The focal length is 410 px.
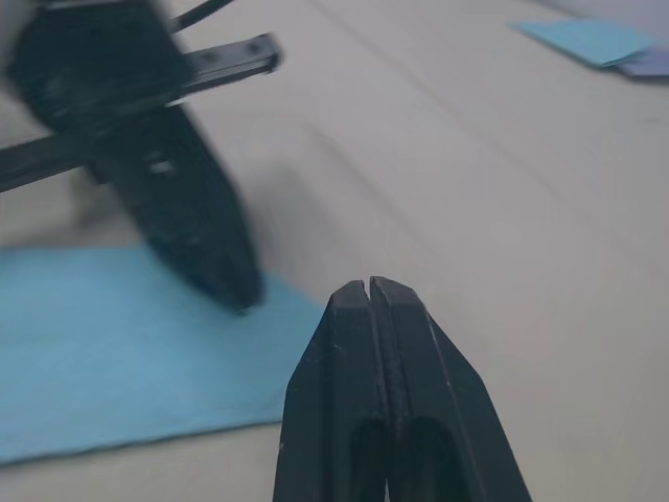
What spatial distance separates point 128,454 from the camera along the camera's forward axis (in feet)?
0.347

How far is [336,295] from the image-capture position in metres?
0.081

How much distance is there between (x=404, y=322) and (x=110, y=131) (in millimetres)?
113

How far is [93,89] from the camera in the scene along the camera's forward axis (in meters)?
0.123

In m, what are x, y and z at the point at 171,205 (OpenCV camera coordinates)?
(-0.053, -0.014, 0.132)

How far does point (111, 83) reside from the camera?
0.406ft

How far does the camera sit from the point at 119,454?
106 millimetres

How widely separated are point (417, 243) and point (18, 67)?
156 millimetres

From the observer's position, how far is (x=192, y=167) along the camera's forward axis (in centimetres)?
13.6

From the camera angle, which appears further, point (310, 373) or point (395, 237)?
point (395, 237)

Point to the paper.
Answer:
[106,346]

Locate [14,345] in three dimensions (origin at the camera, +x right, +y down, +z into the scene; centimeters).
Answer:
(-10.0, 3.1, 12.6)

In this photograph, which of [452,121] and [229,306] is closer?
[229,306]

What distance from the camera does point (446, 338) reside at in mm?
70

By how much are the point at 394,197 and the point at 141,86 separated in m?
0.121

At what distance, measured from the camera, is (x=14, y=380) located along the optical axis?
11.9 centimetres

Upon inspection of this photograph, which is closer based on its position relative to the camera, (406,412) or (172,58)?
(406,412)

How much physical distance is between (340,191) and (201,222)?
8.5 centimetres
